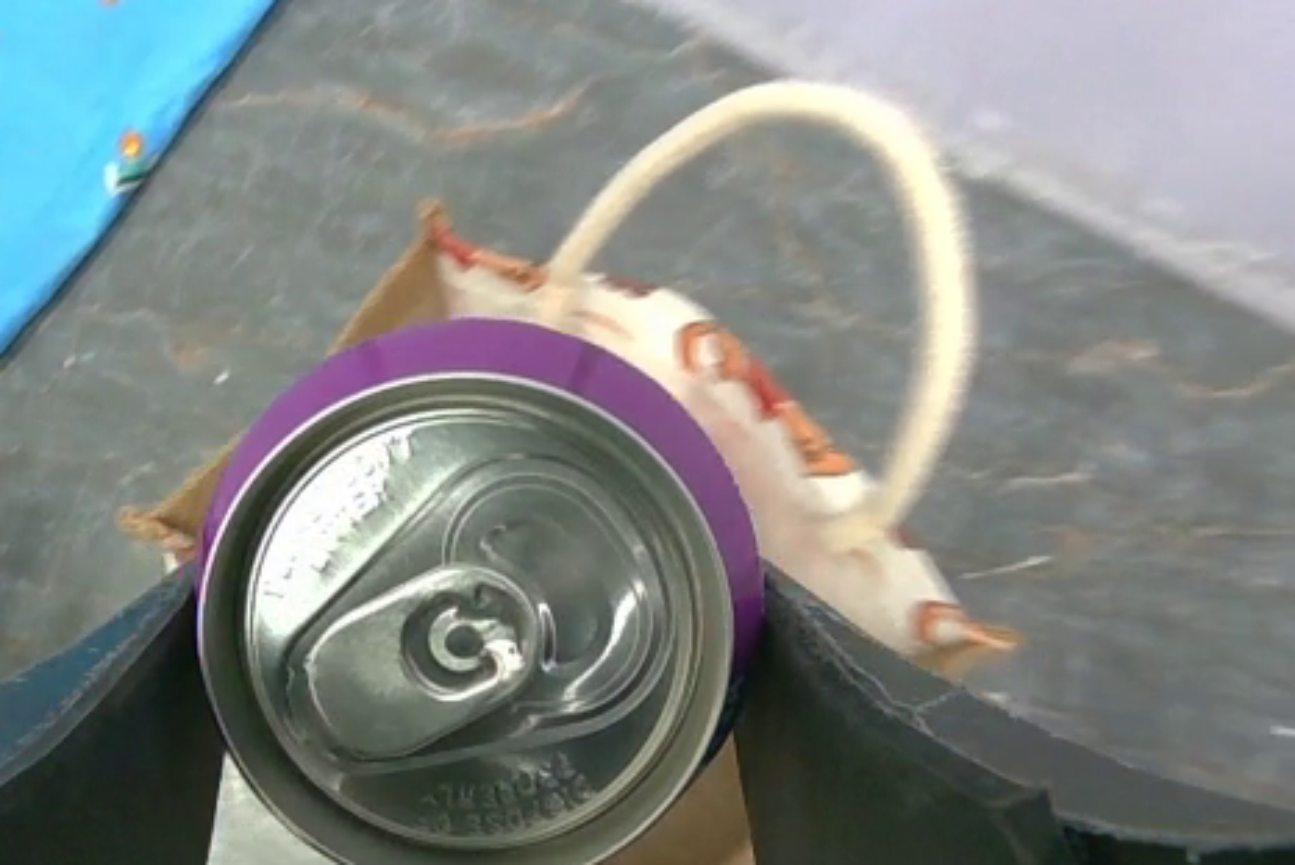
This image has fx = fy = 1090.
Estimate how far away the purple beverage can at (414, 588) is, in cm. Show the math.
True size ≈ 5.8 cm
Endpoints: (206, 521), (732, 691)
Apparent size = √((732 − 206)² + (691 − 521)²) = 553 px
Distance = focal length × true size / apparent size = 1090 × 5.8 / 553 = 11.4 cm
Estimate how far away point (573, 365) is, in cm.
11.3
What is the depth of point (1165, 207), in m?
0.454
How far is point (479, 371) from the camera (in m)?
0.111
